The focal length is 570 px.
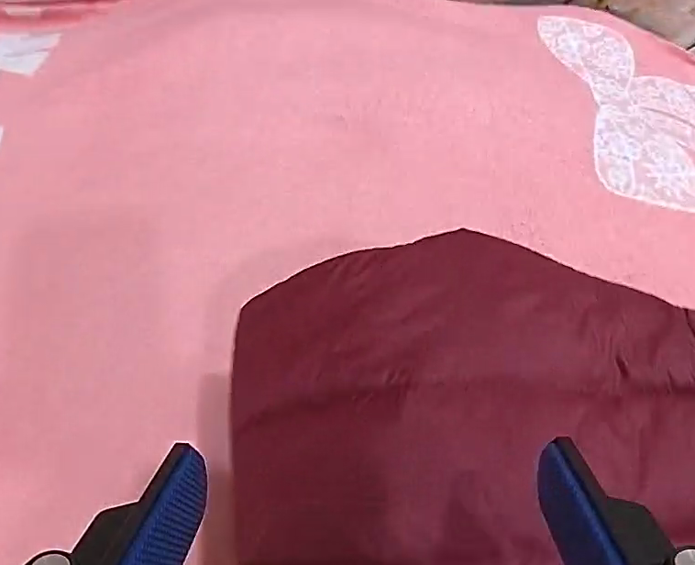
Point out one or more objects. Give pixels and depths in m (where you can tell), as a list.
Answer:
- dark maroon quilted garment [465,426]
- pink blanket [98,243]: 0.339 m

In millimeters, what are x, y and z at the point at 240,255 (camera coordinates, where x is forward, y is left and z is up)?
(339, 64, 16)

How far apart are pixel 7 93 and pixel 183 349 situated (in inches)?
12.89

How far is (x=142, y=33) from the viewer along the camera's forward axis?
0.47 meters

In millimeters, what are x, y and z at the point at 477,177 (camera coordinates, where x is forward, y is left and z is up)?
(386, -90, 74)

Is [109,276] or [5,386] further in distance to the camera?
[109,276]

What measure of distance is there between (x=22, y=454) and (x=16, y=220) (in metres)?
0.18

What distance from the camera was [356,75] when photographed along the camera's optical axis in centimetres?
43.6

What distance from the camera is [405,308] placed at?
20.8 cm

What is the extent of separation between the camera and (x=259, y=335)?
0.768ft

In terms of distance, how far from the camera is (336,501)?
0.17 metres

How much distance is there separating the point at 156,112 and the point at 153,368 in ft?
0.73

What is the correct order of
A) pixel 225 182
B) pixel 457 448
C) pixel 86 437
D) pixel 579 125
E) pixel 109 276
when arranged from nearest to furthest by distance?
1. pixel 457 448
2. pixel 86 437
3. pixel 109 276
4. pixel 225 182
5. pixel 579 125

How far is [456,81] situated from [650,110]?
19.9 centimetres

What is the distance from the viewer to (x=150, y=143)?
0.39 m

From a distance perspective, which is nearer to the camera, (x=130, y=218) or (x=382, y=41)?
(x=130, y=218)

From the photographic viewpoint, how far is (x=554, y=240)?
0.36 metres

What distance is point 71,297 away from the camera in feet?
1.02
